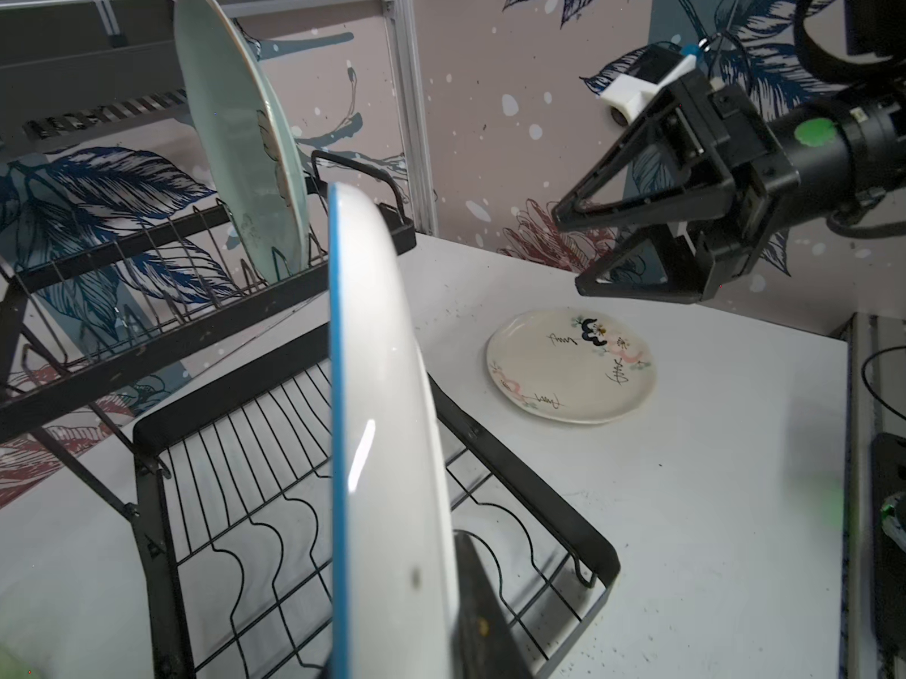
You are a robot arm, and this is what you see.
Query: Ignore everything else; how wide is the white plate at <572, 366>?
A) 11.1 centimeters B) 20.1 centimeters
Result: B
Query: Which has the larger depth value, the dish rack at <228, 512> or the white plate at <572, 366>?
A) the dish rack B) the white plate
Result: B
